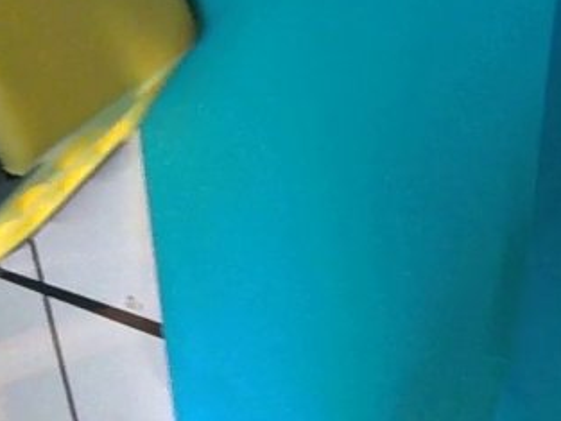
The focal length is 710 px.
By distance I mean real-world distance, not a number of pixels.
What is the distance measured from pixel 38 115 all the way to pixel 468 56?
5.9cm

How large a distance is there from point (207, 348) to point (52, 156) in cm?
5.6

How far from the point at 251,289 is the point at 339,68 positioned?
4.7cm

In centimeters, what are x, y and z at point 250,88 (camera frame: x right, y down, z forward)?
(-0.5, -2.0, 11.7)

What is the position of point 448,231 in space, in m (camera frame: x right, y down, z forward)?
(0.022, 0.003, 0.091)

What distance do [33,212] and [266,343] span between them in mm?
48

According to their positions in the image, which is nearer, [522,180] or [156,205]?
[522,180]

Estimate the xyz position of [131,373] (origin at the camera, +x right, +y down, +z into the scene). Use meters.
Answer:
(-0.037, 0.042, 0.183)

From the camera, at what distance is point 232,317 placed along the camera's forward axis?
13.7 centimetres

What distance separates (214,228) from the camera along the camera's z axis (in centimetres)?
13.5

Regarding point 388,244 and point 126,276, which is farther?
point 126,276

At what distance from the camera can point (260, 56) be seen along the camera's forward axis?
0.114m

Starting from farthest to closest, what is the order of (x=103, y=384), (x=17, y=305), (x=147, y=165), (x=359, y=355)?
(x=17, y=305) > (x=103, y=384) > (x=147, y=165) > (x=359, y=355)

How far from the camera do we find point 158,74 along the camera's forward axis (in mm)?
120

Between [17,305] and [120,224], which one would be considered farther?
[17,305]

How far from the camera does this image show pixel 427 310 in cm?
9.7

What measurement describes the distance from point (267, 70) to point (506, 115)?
44mm

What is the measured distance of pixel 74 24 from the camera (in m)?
0.109

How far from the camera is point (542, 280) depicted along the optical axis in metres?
0.083

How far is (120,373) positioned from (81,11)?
10.7cm

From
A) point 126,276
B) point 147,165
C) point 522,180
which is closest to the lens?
point 522,180

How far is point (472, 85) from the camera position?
0.276ft

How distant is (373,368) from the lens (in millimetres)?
109
